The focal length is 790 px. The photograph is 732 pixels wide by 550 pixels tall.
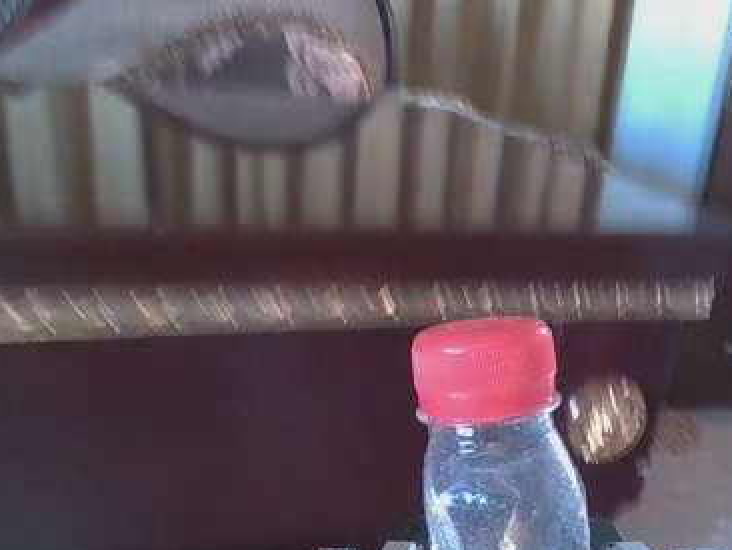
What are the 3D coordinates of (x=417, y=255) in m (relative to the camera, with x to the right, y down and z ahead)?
(0.021, -0.008, 0.322)

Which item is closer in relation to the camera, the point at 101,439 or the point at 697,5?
the point at 101,439

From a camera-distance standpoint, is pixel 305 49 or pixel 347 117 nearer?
pixel 347 117

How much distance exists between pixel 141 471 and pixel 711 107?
1822mm

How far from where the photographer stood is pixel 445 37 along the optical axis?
2519 millimetres

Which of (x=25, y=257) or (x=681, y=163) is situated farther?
(x=681, y=163)

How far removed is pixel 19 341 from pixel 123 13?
1580 millimetres

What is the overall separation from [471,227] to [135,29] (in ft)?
5.083

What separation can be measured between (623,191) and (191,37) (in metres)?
1.300

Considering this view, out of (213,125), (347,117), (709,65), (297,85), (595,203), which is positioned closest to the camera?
(595,203)

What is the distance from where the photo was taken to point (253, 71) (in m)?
1.584

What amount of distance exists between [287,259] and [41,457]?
12.0 centimetres

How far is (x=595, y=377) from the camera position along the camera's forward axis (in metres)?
0.362

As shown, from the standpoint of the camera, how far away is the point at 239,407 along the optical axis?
0.322m

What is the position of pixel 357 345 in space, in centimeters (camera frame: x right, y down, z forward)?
(-0.3, 2.9, 32.5)

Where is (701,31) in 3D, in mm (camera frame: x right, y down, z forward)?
(812, -592, 1874)

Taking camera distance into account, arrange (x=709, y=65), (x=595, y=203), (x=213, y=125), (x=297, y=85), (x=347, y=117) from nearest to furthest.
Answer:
(x=595, y=203), (x=213, y=125), (x=347, y=117), (x=297, y=85), (x=709, y=65)

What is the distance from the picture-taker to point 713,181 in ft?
5.917

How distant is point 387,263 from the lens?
0.319 meters

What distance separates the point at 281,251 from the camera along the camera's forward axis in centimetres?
30.9

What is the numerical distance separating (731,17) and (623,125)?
0.506 m

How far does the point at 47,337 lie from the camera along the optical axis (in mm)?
295

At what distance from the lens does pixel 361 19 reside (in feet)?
6.027
